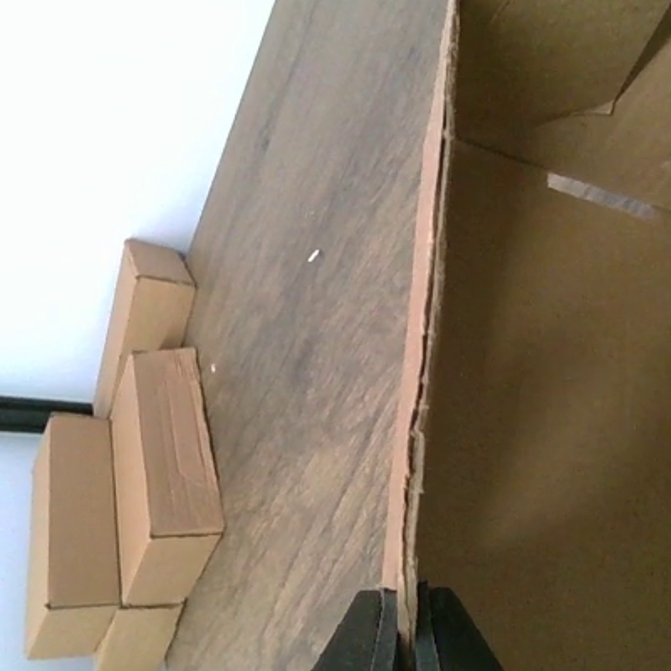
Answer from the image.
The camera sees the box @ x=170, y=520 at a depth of 456 mm.
